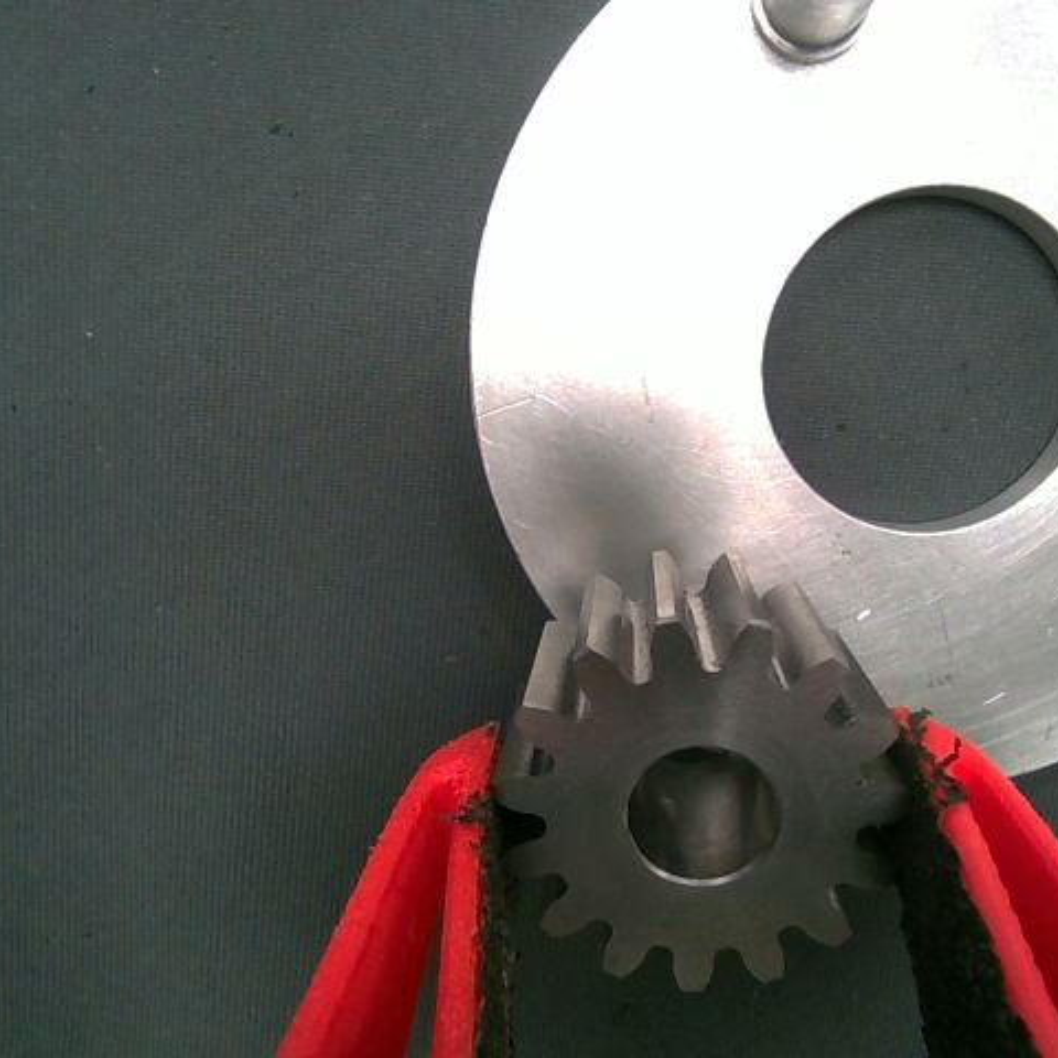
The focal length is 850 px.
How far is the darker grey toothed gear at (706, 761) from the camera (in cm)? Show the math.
Actual span ≈ 3.9 cm
Endpoints: (667, 946), (745, 578)
Apparent span = sqrt((745 - 667)^2 + (946 - 578)^2) = 376 px
Distance from the camera = focal length * actual span / apparent span = 850 * 3.9 / 376 = 8.8 cm
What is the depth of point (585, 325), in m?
0.12
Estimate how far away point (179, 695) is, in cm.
14.3
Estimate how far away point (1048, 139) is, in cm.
11.7
